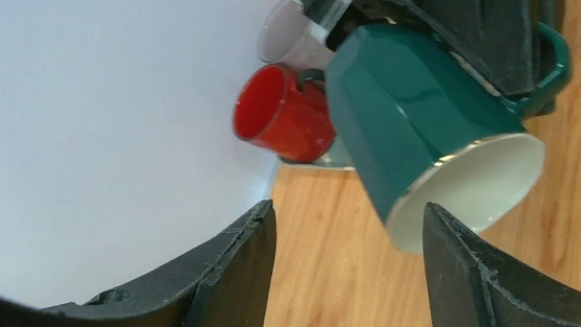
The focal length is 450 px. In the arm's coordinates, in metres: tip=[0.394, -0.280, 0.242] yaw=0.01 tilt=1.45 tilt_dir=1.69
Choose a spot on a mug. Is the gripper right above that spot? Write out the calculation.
Mug: at (424, 124)
Where the gripper would land: (578, 314)
Offset right in the image ≈ 0.009 m (measured in the arm's xy plane; from this camera angle, the point appears left of the landing spot)
Offset up in the image ≈ 0.051 m
Image right, in the arm's axes = (cos(yaw), sin(yaw)) = (cos(0.01), sin(0.01)) = (1.000, 0.010)
Image up, in the arm's axes = (-sin(yaw), cos(yaw)) = (-0.010, 1.000)
Move = offset right · image right + offset up · image up = 0.009 · (1.000, 0.010) + 0.051 · (-0.010, 1.000) = (0.008, 0.051) m
Target = tip + move = (0.394, -0.280) + (0.008, 0.051) = (0.402, -0.229) m
Length of the move = √(0.008² + 0.051²) = 0.052 m
Lined up (within 0.02 m)? 0.052 ≥ 0.02, so no
